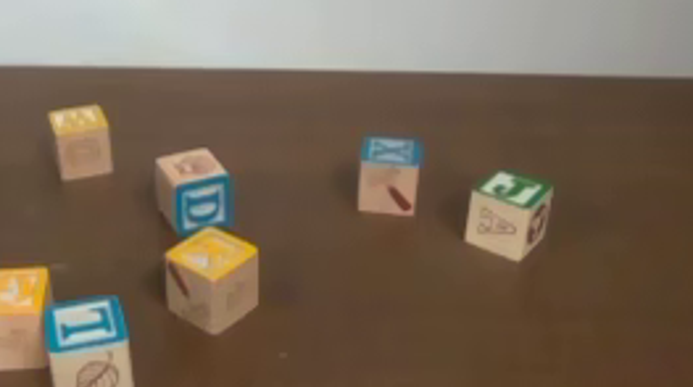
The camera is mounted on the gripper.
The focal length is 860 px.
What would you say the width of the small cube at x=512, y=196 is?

About 3.7 cm

